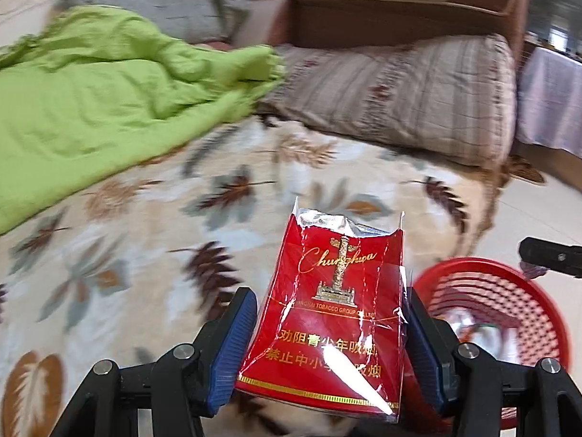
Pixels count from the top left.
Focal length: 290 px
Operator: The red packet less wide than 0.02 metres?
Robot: no
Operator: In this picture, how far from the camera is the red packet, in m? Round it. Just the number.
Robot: 0.09
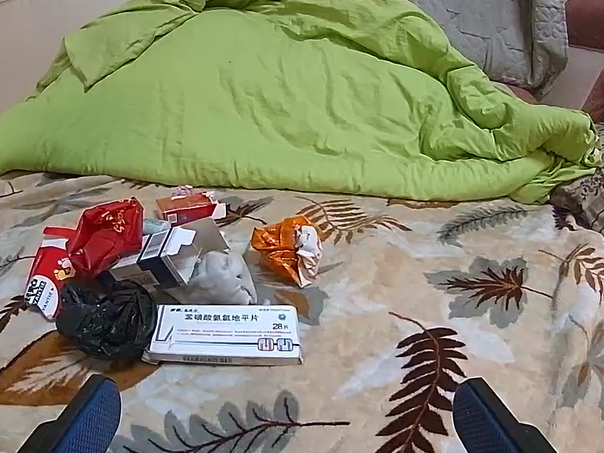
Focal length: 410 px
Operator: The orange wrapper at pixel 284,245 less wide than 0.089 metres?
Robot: yes
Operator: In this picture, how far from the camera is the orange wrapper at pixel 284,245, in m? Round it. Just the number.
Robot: 0.41
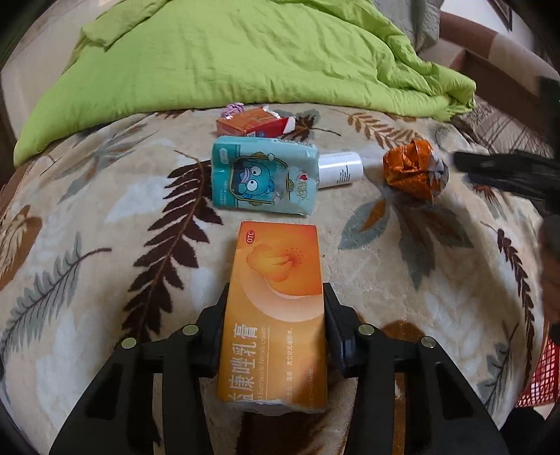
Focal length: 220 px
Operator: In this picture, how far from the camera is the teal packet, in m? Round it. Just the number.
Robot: 0.15
